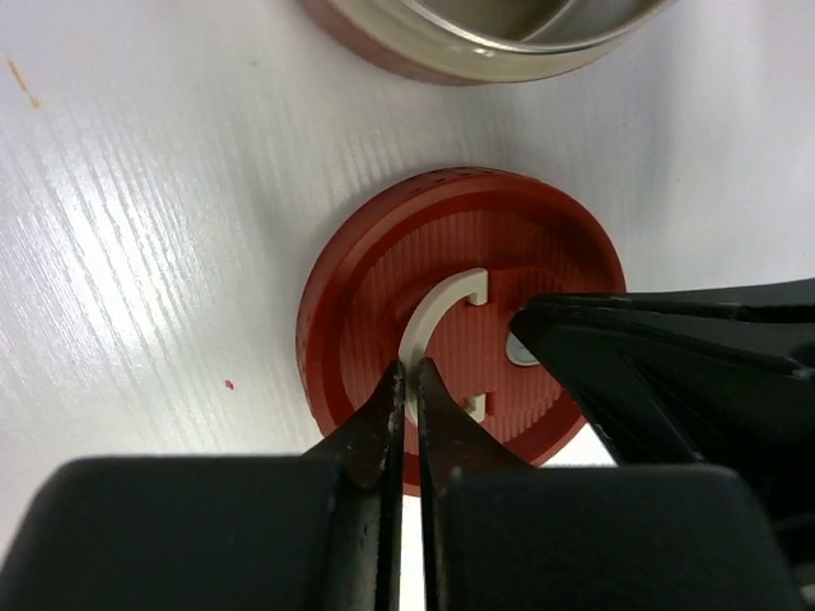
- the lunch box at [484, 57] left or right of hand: right
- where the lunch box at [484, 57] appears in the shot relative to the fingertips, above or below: above
